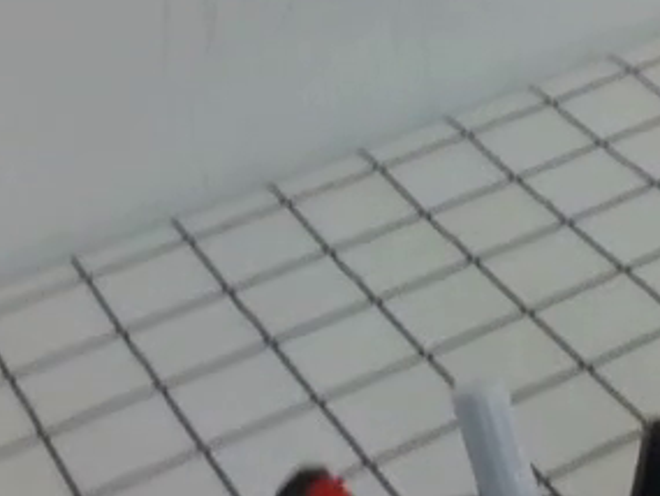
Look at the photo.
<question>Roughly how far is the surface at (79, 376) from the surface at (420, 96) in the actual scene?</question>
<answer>Approx. 21.5 cm</answer>
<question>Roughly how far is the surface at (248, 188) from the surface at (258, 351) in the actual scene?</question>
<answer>Approx. 11.0 cm</answer>
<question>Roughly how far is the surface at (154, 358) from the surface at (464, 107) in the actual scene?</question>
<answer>Approx. 21.2 cm</answer>
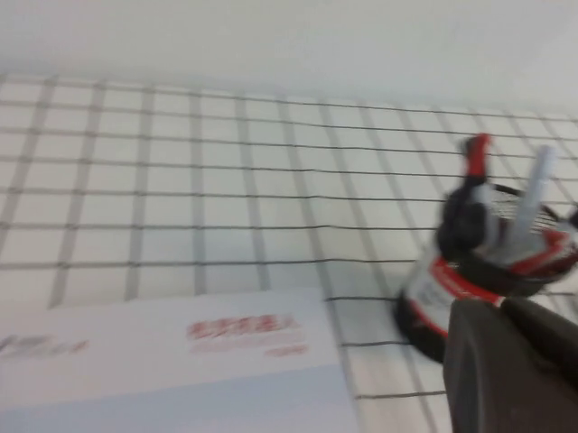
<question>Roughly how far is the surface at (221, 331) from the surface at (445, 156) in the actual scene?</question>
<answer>Approx. 37.0 cm</answer>
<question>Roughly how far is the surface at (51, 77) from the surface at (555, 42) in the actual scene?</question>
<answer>Approx. 56.5 cm</answer>
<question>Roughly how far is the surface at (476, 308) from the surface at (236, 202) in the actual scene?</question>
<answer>Approx. 39.7 cm</answer>
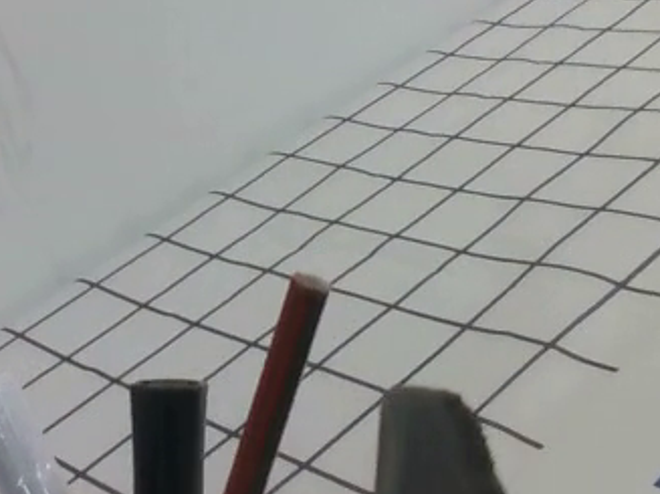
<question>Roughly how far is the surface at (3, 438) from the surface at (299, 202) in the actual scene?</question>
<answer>Approx. 37.8 cm</answer>
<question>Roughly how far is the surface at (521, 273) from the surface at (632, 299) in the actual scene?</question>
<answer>Approx. 5.2 cm</answer>
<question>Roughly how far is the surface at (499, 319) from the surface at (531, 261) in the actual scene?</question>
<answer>Approx. 4.4 cm</answer>
